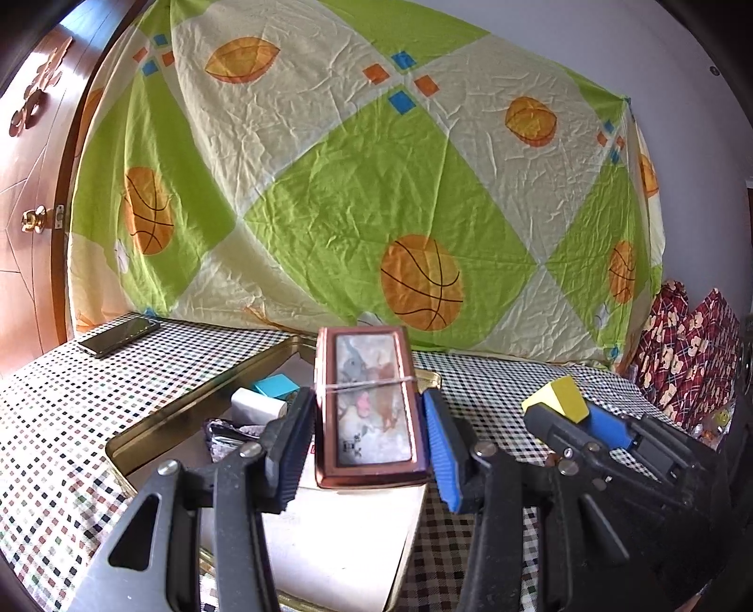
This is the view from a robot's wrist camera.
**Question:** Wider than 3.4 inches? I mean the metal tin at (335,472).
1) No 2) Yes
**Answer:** 1

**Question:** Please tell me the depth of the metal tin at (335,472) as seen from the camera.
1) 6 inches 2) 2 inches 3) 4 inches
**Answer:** 3

